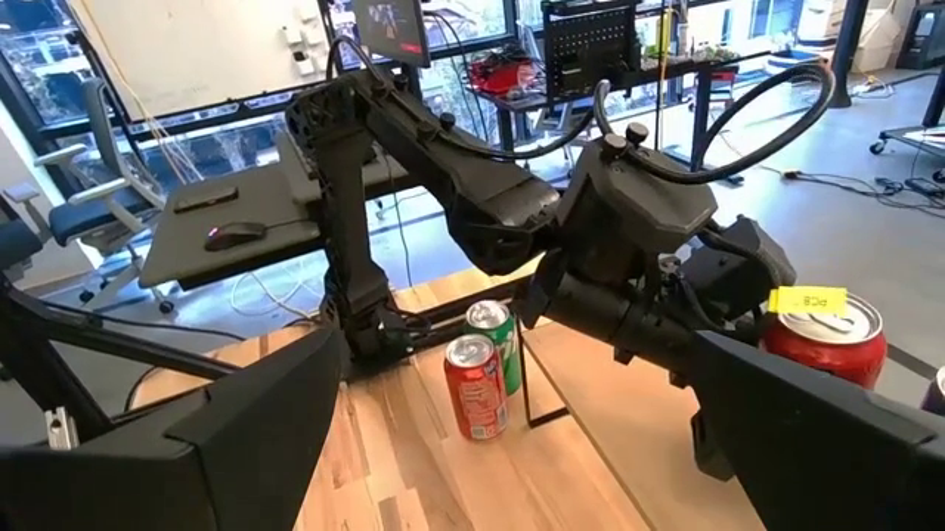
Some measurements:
Do you know how far the fingertips are from the red can seen at (834, 344), in centimeters? Return JSON. -> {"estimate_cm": 25.7}
